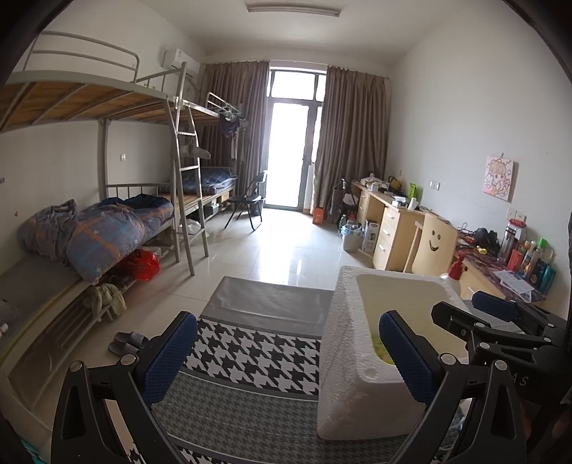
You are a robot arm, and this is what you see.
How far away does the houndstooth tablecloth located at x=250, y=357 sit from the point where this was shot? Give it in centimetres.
approx. 31.6 centimetres

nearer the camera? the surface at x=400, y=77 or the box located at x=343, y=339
the box located at x=343, y=339

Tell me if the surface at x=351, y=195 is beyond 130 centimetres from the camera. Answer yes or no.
yes

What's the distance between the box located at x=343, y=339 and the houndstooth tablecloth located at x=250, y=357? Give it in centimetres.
approx. 18.4 centimetres

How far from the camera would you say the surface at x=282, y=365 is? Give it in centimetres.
approx. 31.0 centimetres

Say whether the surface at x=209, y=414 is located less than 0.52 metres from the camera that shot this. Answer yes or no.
yes

